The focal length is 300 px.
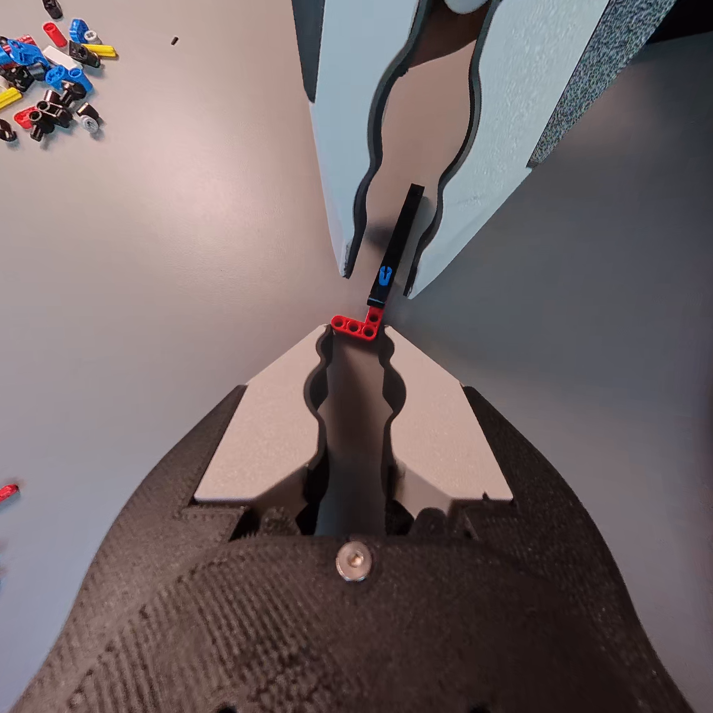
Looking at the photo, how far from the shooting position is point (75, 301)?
0.156m

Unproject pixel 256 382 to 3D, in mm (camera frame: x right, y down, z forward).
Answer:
(-32, 8, 96)

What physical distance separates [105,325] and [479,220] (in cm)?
18.3

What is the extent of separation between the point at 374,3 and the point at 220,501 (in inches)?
5.08

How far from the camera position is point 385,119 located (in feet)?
0.603

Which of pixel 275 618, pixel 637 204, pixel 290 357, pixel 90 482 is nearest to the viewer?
pixel 275 618

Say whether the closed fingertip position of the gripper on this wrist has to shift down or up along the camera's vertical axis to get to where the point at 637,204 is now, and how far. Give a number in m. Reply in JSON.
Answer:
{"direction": "up", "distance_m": 0.075}

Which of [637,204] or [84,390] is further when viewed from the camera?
[637,204]

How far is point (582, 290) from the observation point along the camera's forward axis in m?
0.164

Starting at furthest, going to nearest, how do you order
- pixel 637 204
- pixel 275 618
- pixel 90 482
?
1. pixel 637 204
2. pixel 90 482
3. pixel 275 618

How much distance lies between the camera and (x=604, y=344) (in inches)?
6.22

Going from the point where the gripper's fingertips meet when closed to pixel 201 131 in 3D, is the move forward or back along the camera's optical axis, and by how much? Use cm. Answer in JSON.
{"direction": "forward", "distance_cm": 2.6}

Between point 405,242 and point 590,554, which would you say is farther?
point 405,242

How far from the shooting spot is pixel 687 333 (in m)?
0.160

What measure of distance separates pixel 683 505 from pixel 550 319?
106mm

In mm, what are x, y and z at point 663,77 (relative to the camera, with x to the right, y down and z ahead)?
(199, -181, 194)

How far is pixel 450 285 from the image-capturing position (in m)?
0.163

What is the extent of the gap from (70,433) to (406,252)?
0.191 meters

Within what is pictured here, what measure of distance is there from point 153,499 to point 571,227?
22.4 cm

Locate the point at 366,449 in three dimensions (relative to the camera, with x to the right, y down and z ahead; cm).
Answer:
(0.5, 4.5, 14.5)

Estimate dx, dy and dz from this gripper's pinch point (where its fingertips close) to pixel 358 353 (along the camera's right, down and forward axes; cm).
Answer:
(0.1, 1.3, 0.2)

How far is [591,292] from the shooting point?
16.4 centimetres

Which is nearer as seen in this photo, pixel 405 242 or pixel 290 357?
pixel 290 357

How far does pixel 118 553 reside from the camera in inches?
2.14

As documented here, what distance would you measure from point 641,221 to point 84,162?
1.061ft

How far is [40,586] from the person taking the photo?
0.425 ft

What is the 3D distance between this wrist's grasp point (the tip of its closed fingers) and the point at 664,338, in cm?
16.4
